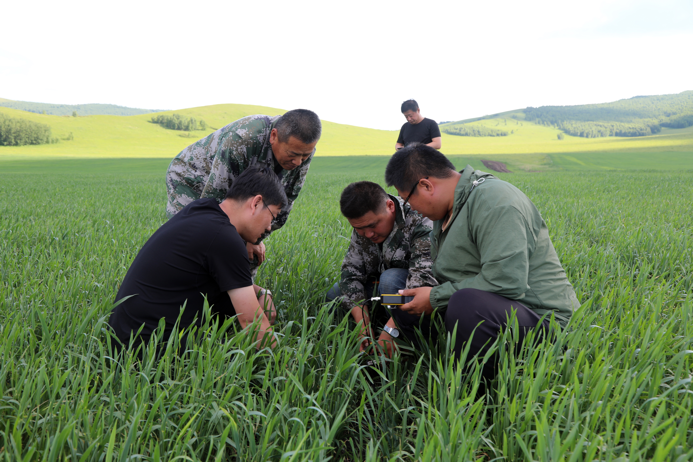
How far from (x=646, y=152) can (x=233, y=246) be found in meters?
55.5

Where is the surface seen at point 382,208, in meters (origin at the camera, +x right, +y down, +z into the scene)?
(0.27, -0.16, 2.88)

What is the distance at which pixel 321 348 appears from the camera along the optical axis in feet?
7.32

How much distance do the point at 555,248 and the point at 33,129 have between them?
240 feet

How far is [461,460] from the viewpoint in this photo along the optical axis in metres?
1.27

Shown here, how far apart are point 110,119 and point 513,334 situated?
90028 mm

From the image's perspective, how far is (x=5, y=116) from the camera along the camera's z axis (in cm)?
5922

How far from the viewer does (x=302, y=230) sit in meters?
4.86

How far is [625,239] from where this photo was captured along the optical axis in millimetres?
4539

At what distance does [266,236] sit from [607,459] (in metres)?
3.13

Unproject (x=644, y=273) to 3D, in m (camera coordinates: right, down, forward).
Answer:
(2.49, 0.36, 3.23)

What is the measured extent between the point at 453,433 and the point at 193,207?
180 cm

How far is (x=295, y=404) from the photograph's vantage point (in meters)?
1.82

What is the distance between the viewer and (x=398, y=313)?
2596 mm

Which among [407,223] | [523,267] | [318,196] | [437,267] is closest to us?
[523,267]

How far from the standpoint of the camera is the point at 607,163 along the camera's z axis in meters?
32.8

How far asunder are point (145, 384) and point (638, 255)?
4708mm

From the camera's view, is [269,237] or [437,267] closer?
[437,267]

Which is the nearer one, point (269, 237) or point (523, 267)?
point (523, 267)

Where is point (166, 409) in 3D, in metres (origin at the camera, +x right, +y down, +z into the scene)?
(-0.81, 0.81, 1.75)

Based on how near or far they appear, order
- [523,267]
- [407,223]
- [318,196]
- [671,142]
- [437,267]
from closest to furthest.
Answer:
[523,267], [437,267], [407,223], [318,196], [671,142]

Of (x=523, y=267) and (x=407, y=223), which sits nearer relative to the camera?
(x=523, y=267)

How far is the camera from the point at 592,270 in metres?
3.62
